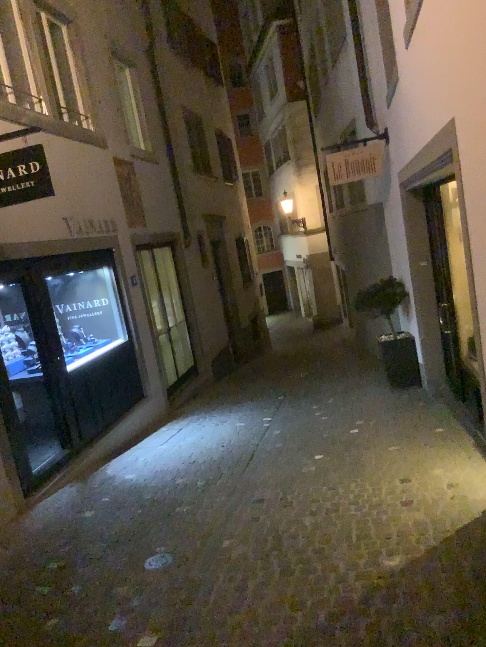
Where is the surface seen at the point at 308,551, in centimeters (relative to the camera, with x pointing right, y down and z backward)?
(39, 137, -313)

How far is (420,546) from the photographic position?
2.94m

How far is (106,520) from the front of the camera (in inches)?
159

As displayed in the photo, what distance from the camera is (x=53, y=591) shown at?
3.09 m

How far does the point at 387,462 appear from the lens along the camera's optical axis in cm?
430

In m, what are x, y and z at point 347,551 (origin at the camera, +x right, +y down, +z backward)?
(0.59, 1.33, -3.04)

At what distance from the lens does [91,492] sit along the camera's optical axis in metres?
4.69

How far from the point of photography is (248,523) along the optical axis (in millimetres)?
3693

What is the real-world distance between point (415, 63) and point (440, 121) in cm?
89

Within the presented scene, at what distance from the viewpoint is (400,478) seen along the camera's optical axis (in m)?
3.96

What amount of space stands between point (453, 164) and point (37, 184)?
9.70ft

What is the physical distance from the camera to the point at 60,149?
437 cm

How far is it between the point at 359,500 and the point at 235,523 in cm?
87

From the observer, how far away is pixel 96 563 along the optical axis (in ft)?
11.1

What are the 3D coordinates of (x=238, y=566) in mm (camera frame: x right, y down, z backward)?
(-22, 1443, -3111)
